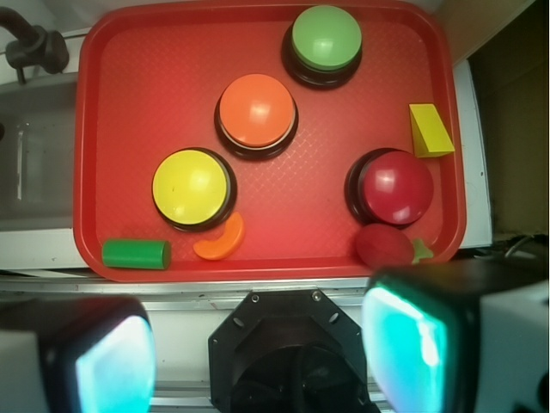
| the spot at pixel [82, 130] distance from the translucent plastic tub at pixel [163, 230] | no translucent plastic tub visible |
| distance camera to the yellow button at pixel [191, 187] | 25.2cm |
